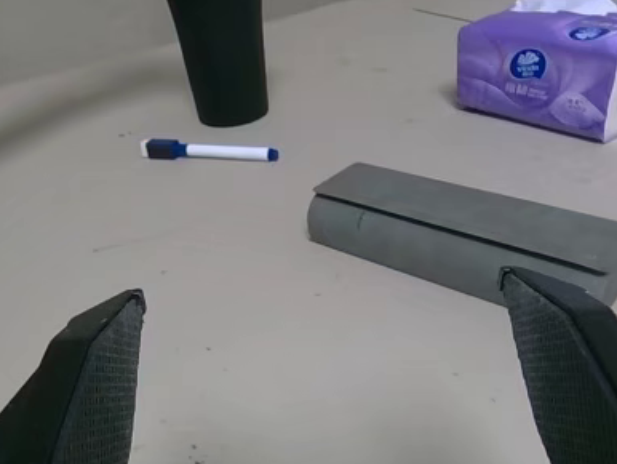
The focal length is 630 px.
In this image, the depth of the spot at pixel (192, 308) is roughly 31 cm.
In this image, the depth of the spot at pixel (584, 176) is roughly 39 cm.
The picture puts the case at (477, 232) at a depth of 29 cm.
From the lens, the spot at pixel (437, 348) is about 27 cm away.
In this photo, of the spot at pixel (138, 74) and the spot at pixel (251, 141), the more distant one is the spot at pixel (138, 74).
The spot at pixel (405, 138) appears at a camera distance of 47 cm.
